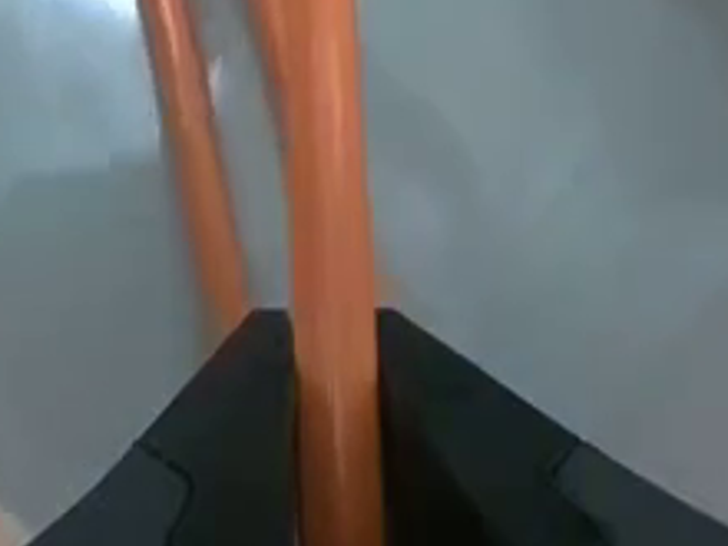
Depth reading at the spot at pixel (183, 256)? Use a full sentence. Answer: From the look of it, the spot at pixel (183, 256) is 173 millimetres from the camera.
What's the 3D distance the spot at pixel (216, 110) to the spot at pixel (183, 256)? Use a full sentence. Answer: Measured point to point, the spot at pixel (216, 110) and the spot at pixel (183, 256) are 24 millimetres apart.
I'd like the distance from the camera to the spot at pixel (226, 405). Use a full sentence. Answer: From the look of it, the spot at pixel (226, 405) is 83 millimetres from the camera.
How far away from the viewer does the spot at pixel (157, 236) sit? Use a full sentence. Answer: The spot at pixel (157, 236) appears at a camera distance of 172 millimetres.
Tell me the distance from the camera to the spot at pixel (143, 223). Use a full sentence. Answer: From the lens, the spot at pixel (143, 223) is about 171 millimetres away.
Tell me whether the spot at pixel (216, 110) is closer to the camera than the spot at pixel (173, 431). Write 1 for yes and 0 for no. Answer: 0
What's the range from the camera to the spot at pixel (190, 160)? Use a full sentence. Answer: The z-distance from the camera to the spot at pixel (190, 160) is 168 millimetres.
